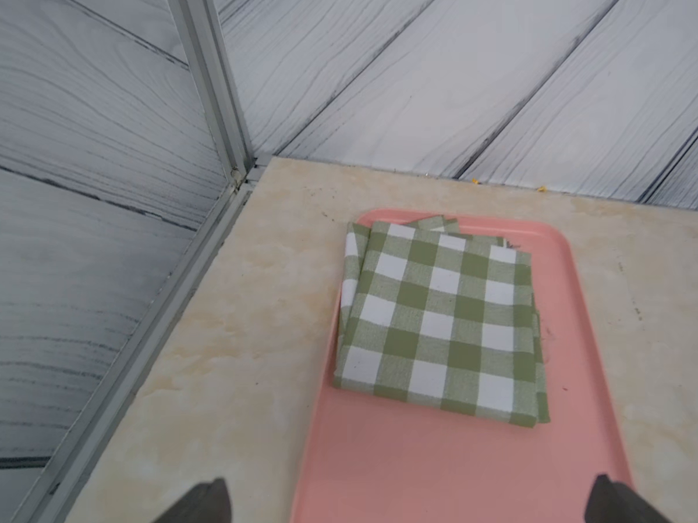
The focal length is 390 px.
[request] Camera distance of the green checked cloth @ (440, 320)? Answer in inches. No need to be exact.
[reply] 12 in
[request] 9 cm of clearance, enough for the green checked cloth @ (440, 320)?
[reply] Nope
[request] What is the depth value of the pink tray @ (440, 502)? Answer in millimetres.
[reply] 250 mm
